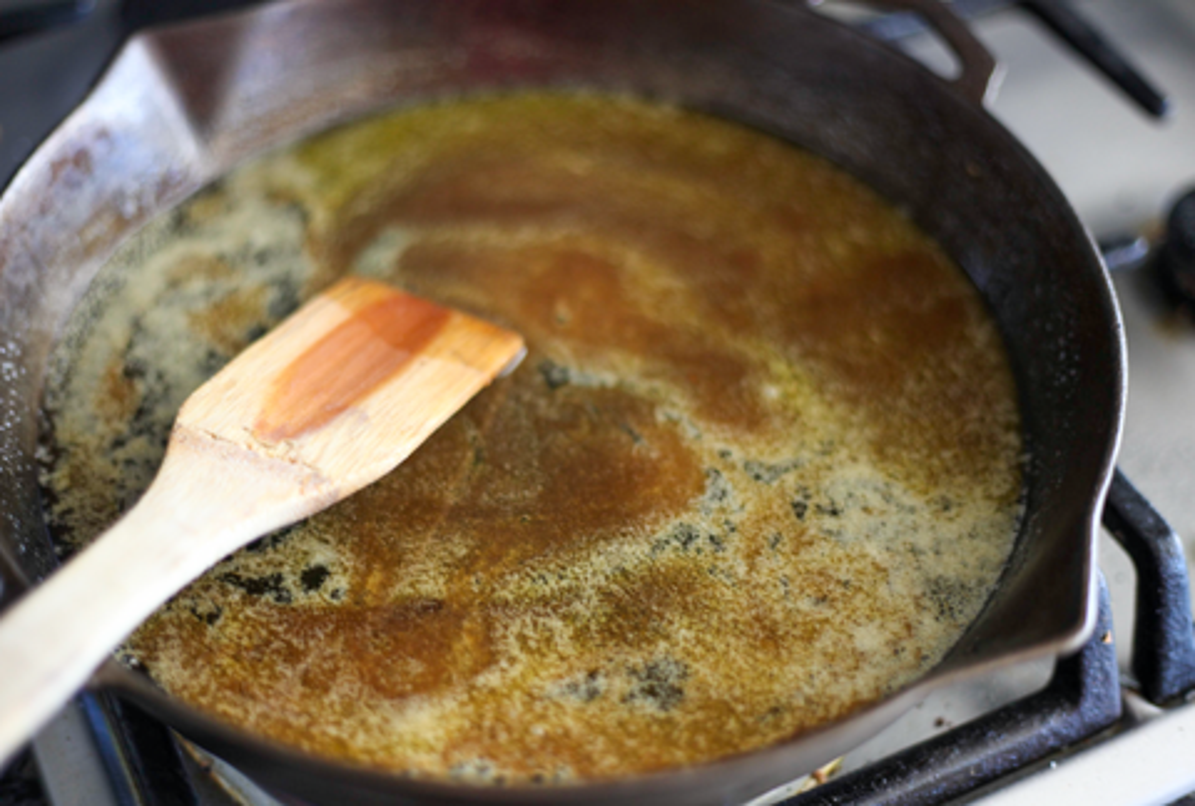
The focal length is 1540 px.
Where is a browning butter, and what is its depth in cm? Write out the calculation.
Location: (591, 476)
Edge pixels: (53, 431), (1016, 453)
Size in pixels = √((1016 − 53)² + (453 − 431)²) = 963 px
True size ≈ 24.5 cm
Depth = focal length × true size / size in pixels = 1540 × 24.5 / 963 = 39.2 cm
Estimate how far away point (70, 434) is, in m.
0.39
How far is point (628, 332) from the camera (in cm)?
42.1
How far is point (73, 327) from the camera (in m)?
0.41
